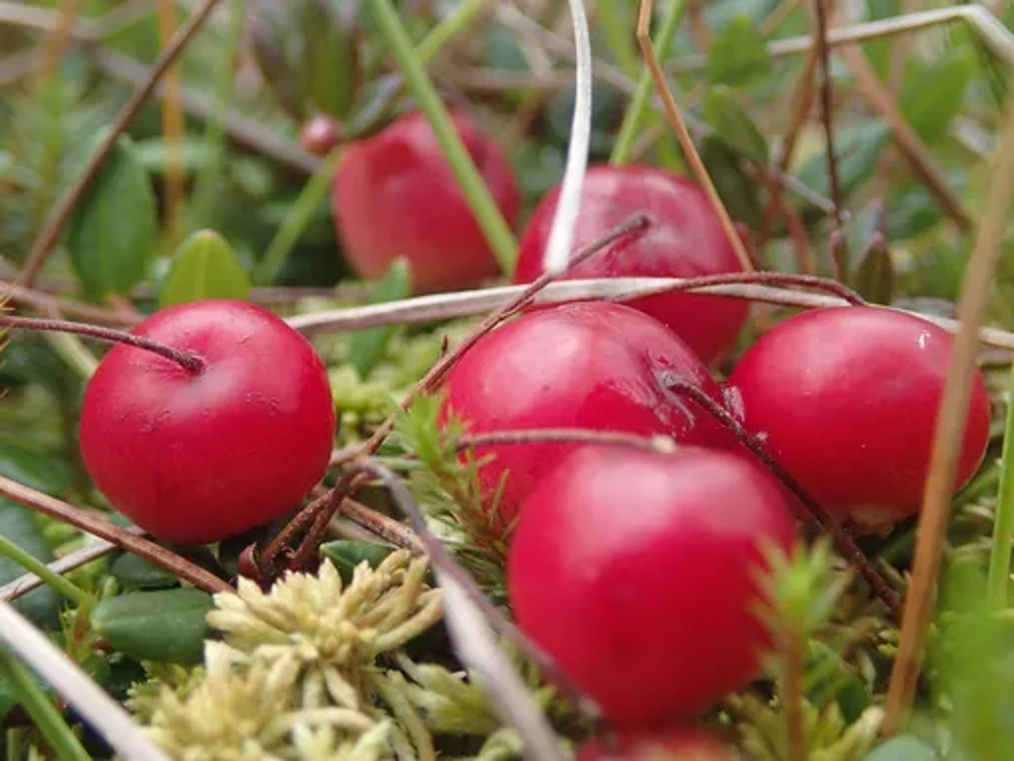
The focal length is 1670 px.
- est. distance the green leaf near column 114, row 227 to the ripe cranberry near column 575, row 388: 4.5 centimeters
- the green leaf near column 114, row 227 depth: 10.4 centimeters
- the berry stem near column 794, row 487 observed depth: 7.2 centimeters
